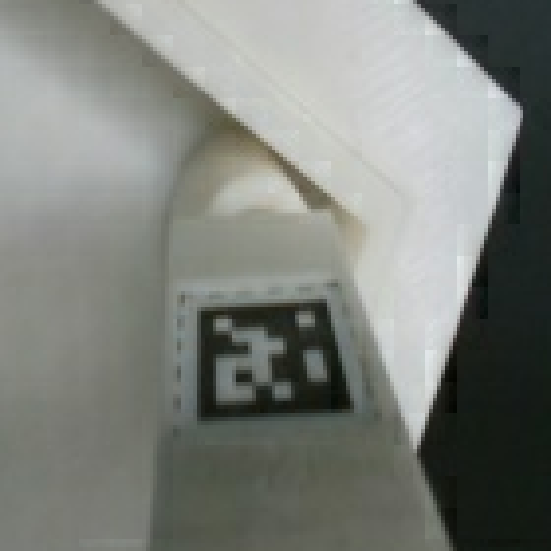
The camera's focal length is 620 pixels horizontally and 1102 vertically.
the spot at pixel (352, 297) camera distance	3.7 in
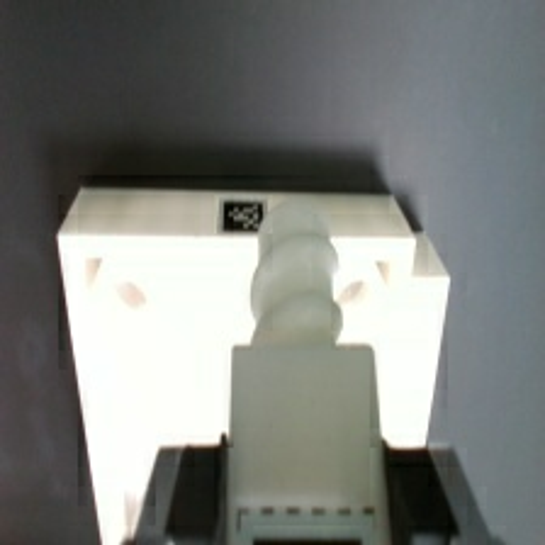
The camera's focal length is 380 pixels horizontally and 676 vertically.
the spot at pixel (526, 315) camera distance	9.6 in
